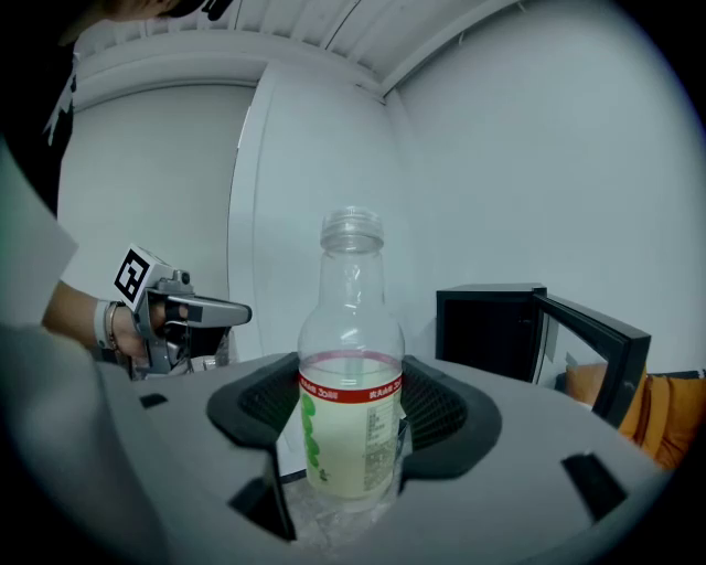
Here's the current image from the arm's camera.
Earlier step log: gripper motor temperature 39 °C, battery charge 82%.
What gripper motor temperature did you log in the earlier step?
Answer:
The logged gripper motor temperature was 39 °C.
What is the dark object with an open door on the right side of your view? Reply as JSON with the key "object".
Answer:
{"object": "black box-shaped appliance, possibly a microwave"}
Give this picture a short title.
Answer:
Clear Bottle Between Gripper Jaws
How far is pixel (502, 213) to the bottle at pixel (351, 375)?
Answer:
about 99.7 centimetres
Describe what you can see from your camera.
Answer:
A clear uncapped bottle with a red-banded label sits between dark gripper jaws in a white-walled space, with a hand holding a grey device bearing a square black-and-white marker on the left and a black box with an open door on the right.
